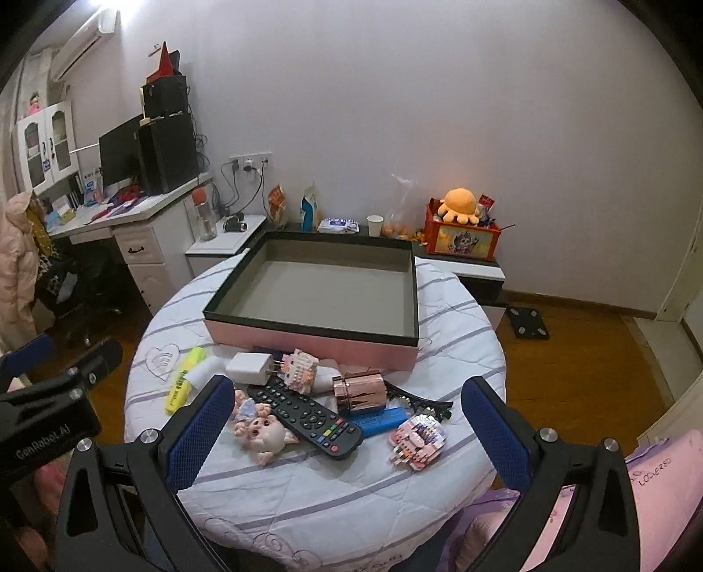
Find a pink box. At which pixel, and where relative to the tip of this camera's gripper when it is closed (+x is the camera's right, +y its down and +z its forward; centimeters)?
(308, 341), offset (-4.6, 1.1, 18.9)

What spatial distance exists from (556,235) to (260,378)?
1.622 metres

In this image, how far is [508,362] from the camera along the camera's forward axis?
1.148m

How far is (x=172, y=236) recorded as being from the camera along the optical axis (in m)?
1.017

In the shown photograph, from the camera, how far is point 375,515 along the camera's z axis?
0.633ft

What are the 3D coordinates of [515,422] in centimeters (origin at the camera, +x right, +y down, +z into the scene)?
(5.6, 4.0, 7.1)

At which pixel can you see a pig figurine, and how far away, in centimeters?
[266, 434], 23.3 centimeters

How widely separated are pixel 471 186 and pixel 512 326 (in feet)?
2.599

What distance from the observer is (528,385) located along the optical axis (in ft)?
3.396

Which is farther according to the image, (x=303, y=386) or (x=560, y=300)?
(x=560, y=300)

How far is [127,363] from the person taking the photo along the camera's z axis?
3.680ft

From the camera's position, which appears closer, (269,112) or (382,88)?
(382,88)

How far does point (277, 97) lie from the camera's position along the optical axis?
961mm

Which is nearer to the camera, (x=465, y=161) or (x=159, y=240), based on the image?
(x=159, y=240)

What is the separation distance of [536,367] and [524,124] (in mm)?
1194

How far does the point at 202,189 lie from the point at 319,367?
1.119 meters

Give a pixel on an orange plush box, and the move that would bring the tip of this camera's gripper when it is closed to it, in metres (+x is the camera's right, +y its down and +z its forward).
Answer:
[462, 233], offset (0.489, -0.323, 0.925)

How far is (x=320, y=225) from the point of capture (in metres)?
1.272

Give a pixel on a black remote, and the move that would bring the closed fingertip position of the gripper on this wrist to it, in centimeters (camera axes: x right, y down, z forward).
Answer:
(308, 416), offset (-4.0, 8.0, 12.8)

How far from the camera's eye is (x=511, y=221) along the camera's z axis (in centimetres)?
118.3

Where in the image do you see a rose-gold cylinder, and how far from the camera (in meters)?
(358,392), 0.264 meters

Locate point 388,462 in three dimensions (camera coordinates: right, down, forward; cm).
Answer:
(4.2, 16.1, 23.6)

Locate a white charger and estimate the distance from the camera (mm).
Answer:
(249, 368), 292 mm
